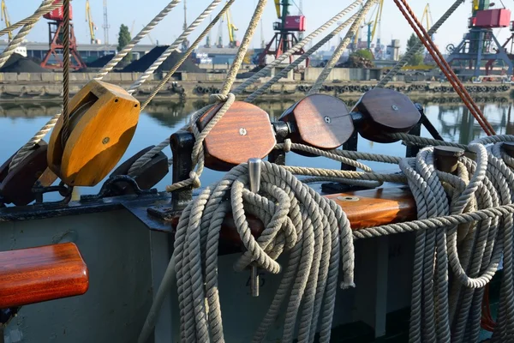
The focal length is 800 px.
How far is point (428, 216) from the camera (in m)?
2.07
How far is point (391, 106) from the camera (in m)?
2.63
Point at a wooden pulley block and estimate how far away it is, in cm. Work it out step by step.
Position in the image: (93, 134)
Endpoints: (64, 182), (121, 87)
Span in pixels = sqrt((121 - 64)**2 + (182 - 87)**2) = 111 px
Real span ~ 30.4 cm
Depth = focal length * real span / span in pixels = 800 * 30.4 / 111 = 219.1 cm
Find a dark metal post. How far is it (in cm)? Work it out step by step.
Position in the image: (182, 167)
Endpoints: (180, 210), (182, 131)
Span in pixels = sqrt((182 - 180)**2 + (210 - 131)**2) = 79 px
Real span ~ 21.0 cm
Depth = focal length * real span / span in pixels = 800 * 21.0 / 79 = 212.7 cm
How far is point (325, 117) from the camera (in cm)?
249.0
